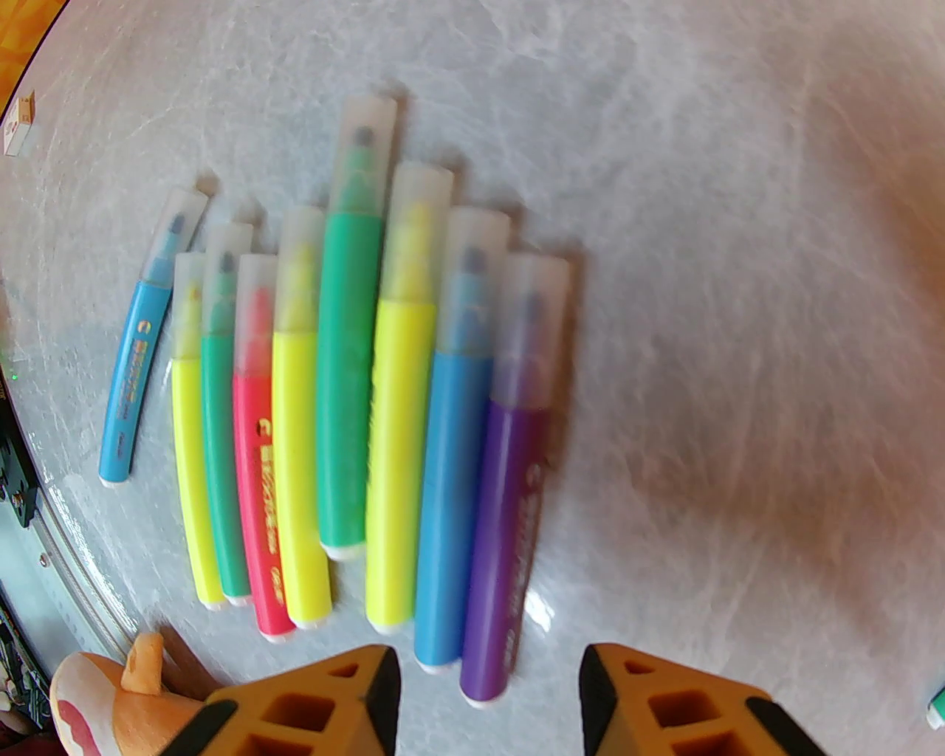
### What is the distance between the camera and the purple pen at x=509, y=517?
122 mm

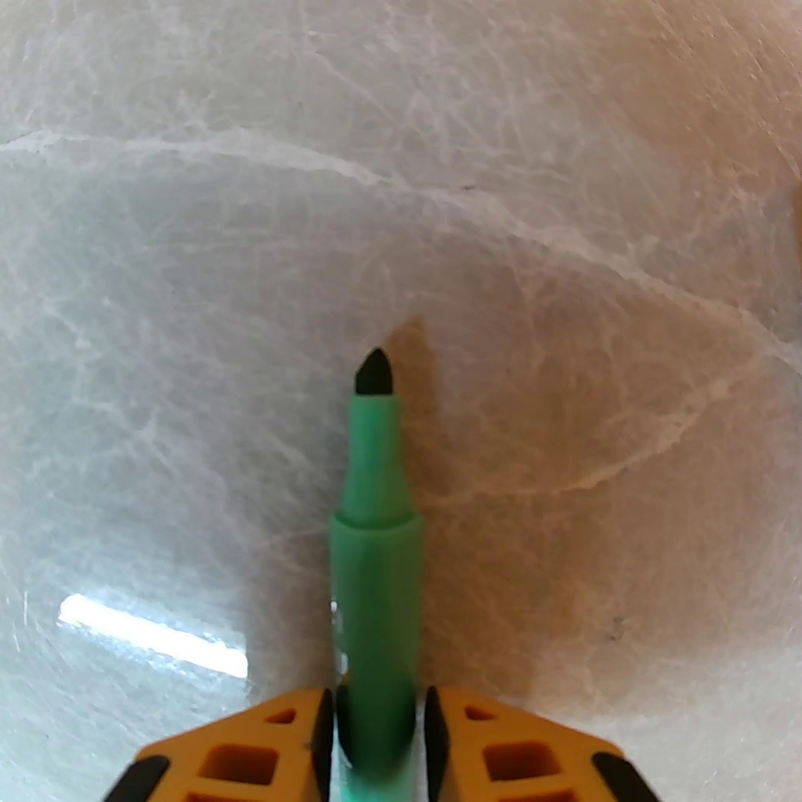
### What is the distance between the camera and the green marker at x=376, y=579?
79 mm

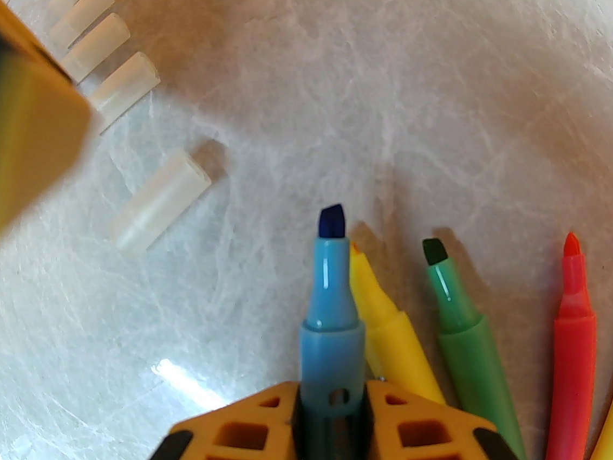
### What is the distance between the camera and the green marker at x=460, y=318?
89 mm

